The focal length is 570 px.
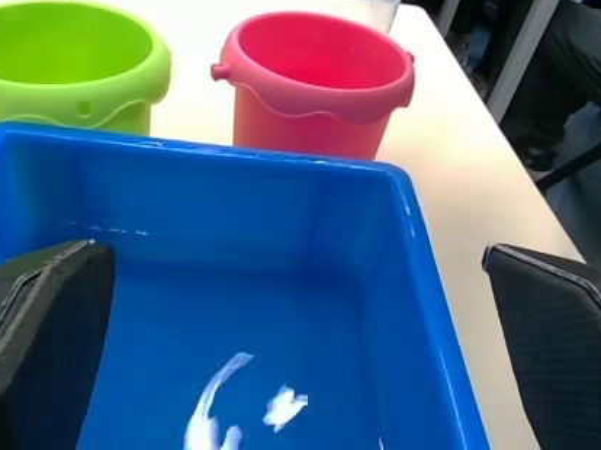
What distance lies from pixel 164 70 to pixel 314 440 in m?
0.18

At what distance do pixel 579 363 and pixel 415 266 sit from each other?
0.13m

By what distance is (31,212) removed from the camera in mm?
248

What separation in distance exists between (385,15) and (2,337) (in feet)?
1.27

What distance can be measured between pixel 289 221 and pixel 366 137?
6.4cm

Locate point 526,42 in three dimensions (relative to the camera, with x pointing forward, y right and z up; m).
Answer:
(1.260, 0.494, 0.397)

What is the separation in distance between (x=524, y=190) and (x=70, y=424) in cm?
37.7

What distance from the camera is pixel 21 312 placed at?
6.4cm

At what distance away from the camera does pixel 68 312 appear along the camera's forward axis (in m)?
0.07

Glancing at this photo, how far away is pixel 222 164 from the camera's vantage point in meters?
0.24

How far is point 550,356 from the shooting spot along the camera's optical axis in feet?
0.25

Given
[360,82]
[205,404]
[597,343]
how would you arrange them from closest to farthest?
[597,343] → [205,404] → [360,82]

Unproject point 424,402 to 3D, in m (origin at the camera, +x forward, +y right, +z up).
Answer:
(0.180, 0.039, -0.057)

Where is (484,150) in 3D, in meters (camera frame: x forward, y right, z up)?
(0.436, 0.139, 0.056)

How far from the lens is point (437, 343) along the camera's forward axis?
18.0cm

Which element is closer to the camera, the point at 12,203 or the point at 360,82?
the point at 12,203

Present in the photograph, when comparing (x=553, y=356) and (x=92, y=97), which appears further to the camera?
(x=92, y=97)

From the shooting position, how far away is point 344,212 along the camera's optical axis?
0.825ft

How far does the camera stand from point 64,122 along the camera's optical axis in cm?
23.9

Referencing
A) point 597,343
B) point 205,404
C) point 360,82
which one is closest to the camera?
point 597,343

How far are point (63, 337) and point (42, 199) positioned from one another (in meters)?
0.20

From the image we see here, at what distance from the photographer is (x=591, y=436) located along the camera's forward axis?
0.229ft

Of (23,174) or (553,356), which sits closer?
(553,356)
